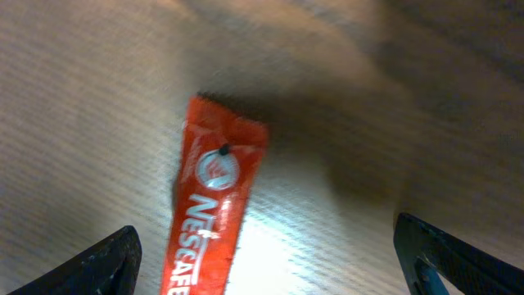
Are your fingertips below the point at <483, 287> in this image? no
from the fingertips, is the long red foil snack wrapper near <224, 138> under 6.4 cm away yes
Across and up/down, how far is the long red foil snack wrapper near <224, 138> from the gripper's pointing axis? 1.2 cm left, 3.4 cm up
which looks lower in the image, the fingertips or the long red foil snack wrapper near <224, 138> the fingertips
